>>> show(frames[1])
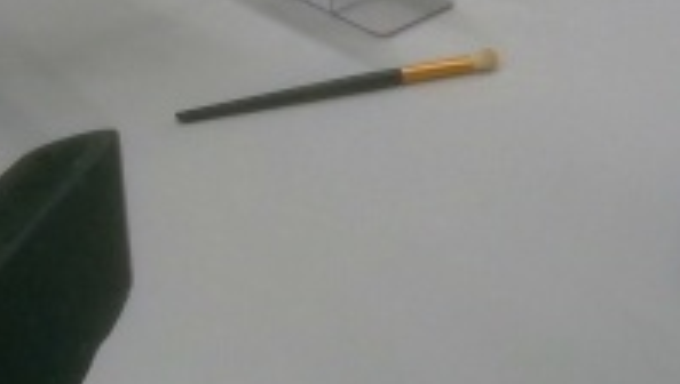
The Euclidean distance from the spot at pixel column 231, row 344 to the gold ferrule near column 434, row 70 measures 175 mm.
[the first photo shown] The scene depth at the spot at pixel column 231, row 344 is 254 mm.
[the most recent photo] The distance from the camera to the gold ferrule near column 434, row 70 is 362 mm.
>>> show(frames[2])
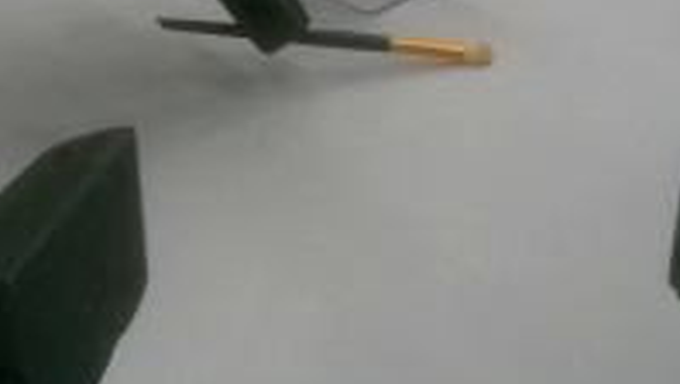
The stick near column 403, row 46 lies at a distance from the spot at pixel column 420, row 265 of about 129 mm.
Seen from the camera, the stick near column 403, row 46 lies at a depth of 351 mm.
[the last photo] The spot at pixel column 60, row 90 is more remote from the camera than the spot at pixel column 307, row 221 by 82 mm.
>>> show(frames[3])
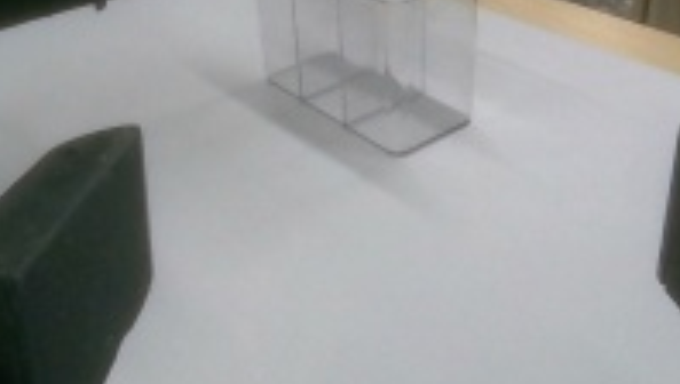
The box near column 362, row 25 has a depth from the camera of 366 mm.
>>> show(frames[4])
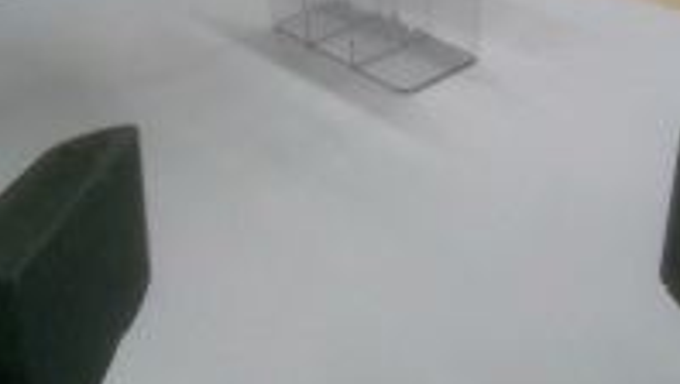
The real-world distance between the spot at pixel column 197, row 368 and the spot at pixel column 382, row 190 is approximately 115 mm.
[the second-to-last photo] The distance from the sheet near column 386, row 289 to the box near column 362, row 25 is 134 mm.
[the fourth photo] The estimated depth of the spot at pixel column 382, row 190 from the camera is 332 mm.
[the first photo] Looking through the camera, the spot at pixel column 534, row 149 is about 319 mm away.
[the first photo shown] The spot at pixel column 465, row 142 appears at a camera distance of 327 mm.
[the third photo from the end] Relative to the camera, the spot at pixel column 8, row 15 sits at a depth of 433 mm.
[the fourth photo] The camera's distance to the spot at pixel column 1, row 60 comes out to 452 mm.
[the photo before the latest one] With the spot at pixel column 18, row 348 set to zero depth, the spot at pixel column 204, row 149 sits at 338 mm.
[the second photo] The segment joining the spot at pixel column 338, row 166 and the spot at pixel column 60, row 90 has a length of 156 mm.
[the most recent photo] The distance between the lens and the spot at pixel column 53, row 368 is 73 mm.
